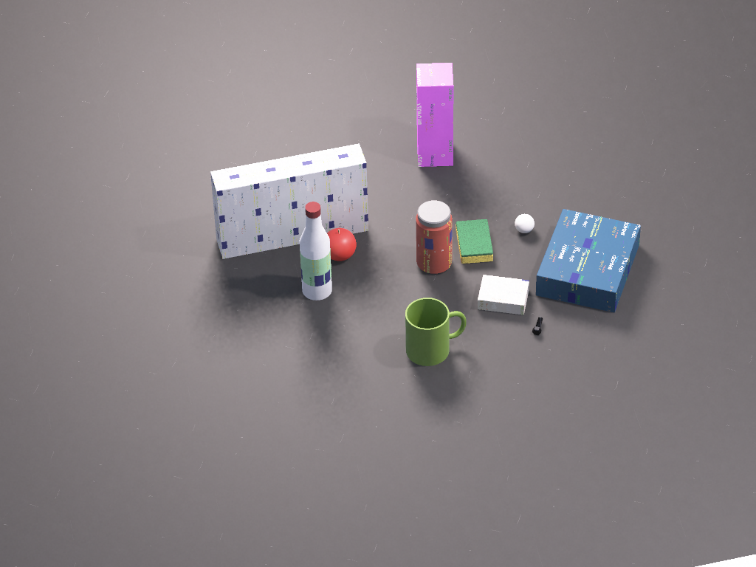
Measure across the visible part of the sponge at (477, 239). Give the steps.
True span ≈ 6.6 cm
Edge pixels: (458, 243), (490, 238)
Span in pixels = sqrt((490 - 458)^2 + (243 - 238)^2) = 32 px
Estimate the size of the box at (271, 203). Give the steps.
True span ≈ 31.4 cm
Edge pixels: (214, 215), (366, 186)
Span in pixels = sqrt((366 - 214)^2 + (215 - 186)^2) = 155 px
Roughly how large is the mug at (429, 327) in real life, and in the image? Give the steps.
True span ≈ 12.7 cm
Edge pixels: (412, 360), (443, 304)
Span in pixels = sqrt((443 - 412)^2 + (360 - 304)^2) = 64 px
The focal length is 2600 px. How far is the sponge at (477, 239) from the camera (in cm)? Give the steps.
Distance from the camera = focal length * true span / span in pixels = 2600 * 6.6 / 32 = 536.2 cm
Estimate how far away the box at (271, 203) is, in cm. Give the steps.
Distance from the camera = focal length * true span / span in pixels = 2600 * 31.4 / 155 = 526.7 cm
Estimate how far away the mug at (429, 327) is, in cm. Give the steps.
Distance from the camera = focal length * true span / span in pixels = 2600 * 12.7 / 64 = 515.9 cm
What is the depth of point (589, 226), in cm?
525.7
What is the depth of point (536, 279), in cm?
517.2
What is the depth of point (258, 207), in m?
5.216
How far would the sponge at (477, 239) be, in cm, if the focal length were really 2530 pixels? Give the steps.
Distance from the camera = focal length * true span / span in pixels = 2530 * 6.6 / 32 = 521.8 cm
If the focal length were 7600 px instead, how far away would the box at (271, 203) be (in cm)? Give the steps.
Distance from the camera = focal length * true span / span in pixels = 7600 * 31.4 / 155 = 1539.6 cm
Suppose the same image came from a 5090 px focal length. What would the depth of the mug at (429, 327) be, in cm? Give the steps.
Distance from the camera = focal length * true span / span in pixels = 5090 * 12.7 / 64 = 1010.0 cm
